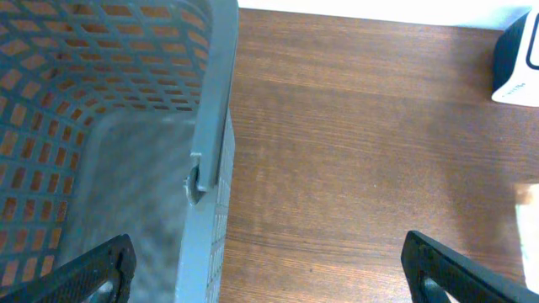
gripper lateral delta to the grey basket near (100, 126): 265mm to the left
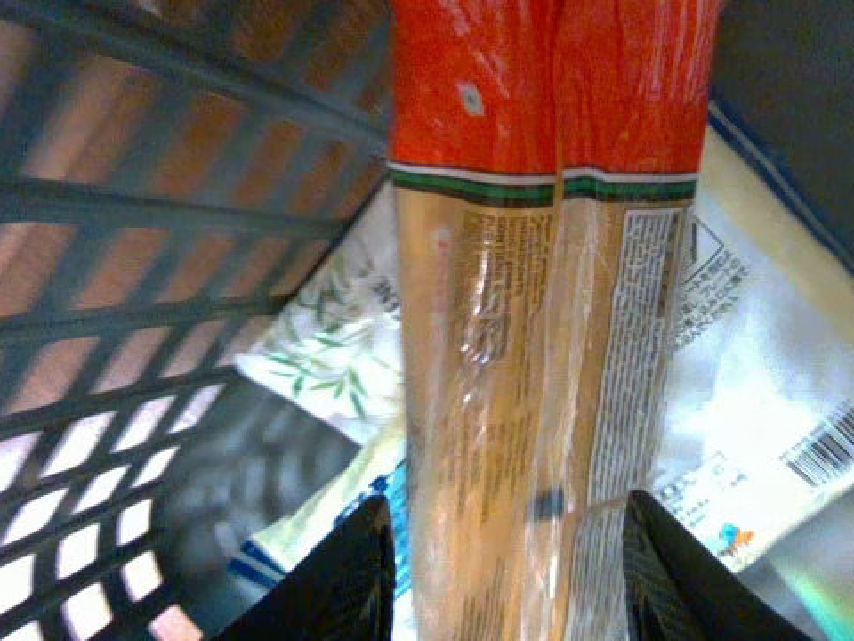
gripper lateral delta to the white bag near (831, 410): 95mm to the right
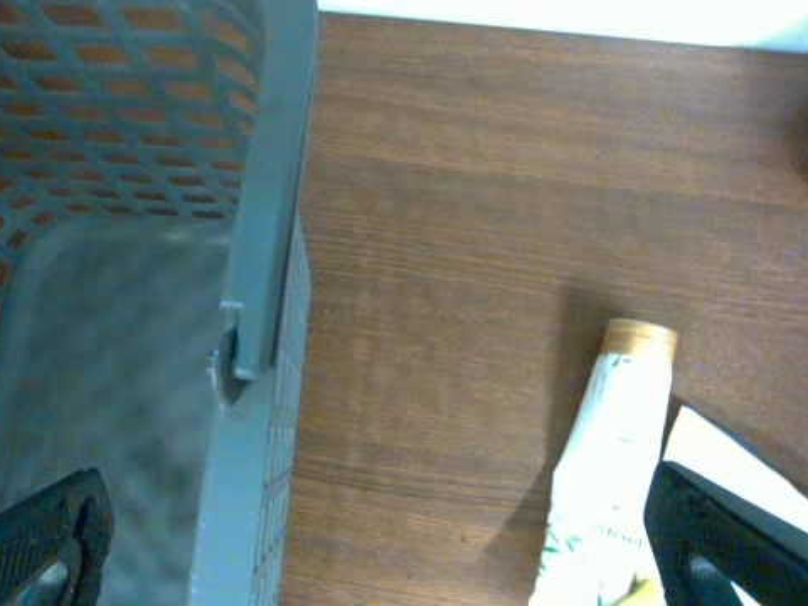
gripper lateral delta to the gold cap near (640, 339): 183mm to the right
